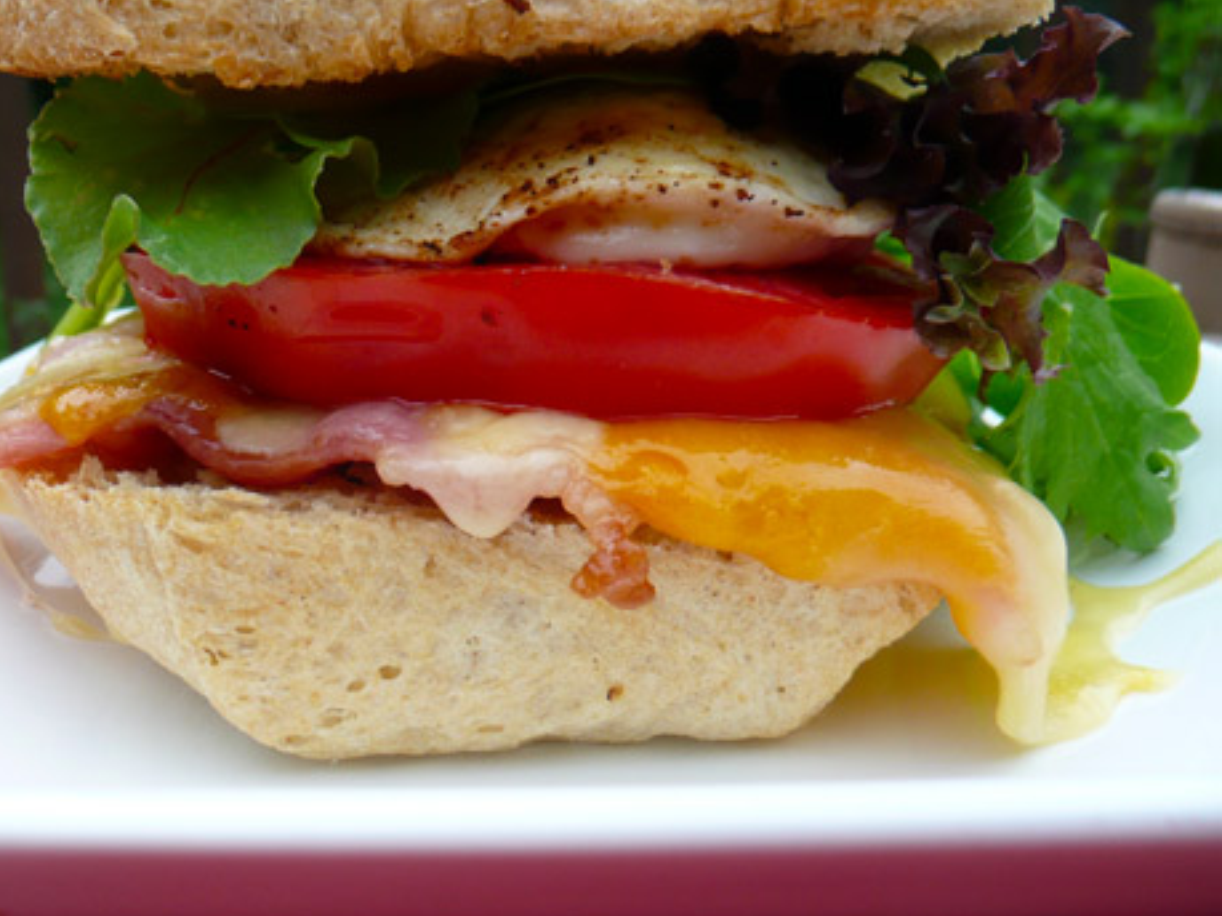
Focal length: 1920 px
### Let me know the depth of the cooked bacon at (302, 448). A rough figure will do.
19 cm

